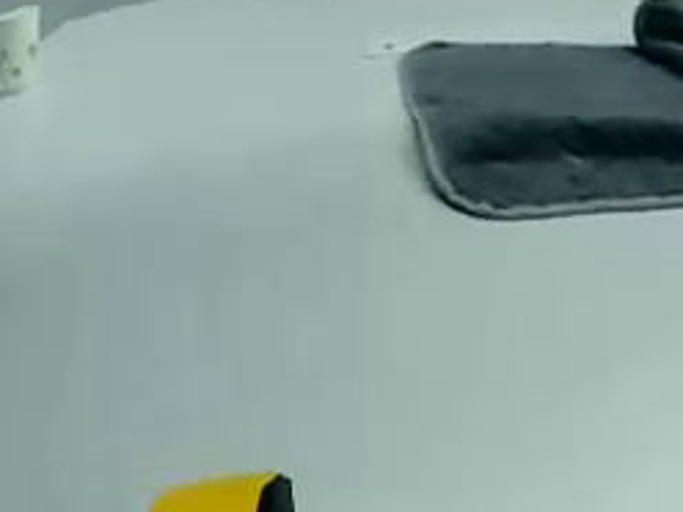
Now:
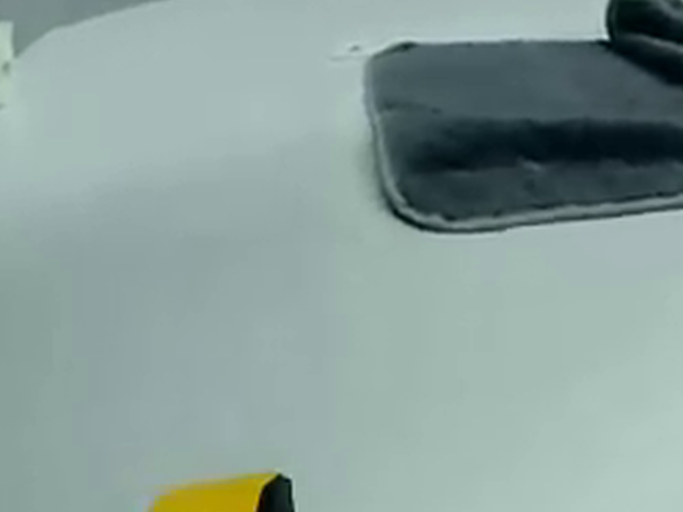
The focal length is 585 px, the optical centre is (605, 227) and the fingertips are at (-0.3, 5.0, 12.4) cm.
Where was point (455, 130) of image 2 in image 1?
[501, 124]
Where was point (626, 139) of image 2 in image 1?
[664, 138]
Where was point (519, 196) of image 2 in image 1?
[562, 188]
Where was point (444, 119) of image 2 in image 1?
[489, 114]
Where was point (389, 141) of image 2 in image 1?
[434, 134]
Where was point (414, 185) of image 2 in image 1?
[462, 175]
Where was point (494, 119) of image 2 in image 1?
[538, 115]
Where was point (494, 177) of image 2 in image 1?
[537, 170]
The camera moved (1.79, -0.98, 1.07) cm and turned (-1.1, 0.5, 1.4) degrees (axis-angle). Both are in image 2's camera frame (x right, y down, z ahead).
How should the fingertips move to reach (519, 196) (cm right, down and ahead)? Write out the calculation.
Match in image 1: (562, 188)
Lens distortion: small
With the camera's turn undone = (562, 188) rotated by (1.1, -0.5, -1.4) degrees = (556, 178)
Disparity in x = 556 - 519 = 37 px
Pixels from centre = 556 - 605 = -49 px
Depth = (focal length · move right - pixels from centre · move ahead) / disparity = (585 · 1.79 - (-49) · 1.07) / 37 = (1047.15 - (-52.43)) / 37 = 1099.58 / 37 = 29.7 cm
Right of the camera = (x - centre x) · depth / focal length = (519 - 605) · 29.7 / 585 = -4.4 cm
Down from the camera = (y - centre y) · depth / focal length = (196 - 227) · 29.7 / 585 = -1.6 cm
From the fingertips = (right, down, depth) - fingertips = (-4.4, -1.6, 29.7) - (-0.3, 5.0, 12.4) = (-4.1, -6.6, 17.3) cm
Between the fingers? no
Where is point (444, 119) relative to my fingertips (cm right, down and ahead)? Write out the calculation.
Match in image 1: (489, 114)
Lens distortion: small
With the camera's turn undone = (489, 114) rotated by (1.1, -0.5, -1.4) degrees = (480, 105)
Disparity in x = 480 - 444 = 36 px
Pixels from centre = 480 - 605 = -125 px
Depth = (focal length · move right - pixels from centre · move ahead) / disparity = (585 · 1.79 - (-125) · 1.07) / 36 = (1047.15 - (-133.75)) / 36 = 1180.9 / 36 = 32.8 cm
Right of the camera ≈ -9.3 cm
Down from the camera ≈ -6.3 cm
From the fingertips = (right, down, depth) - fingertips = (-9.3, -6.3, 32.8) - (-0.3, 5.0, 12.4) = (-9.0, -11.3, 20.4) cm
Between the fingers? no
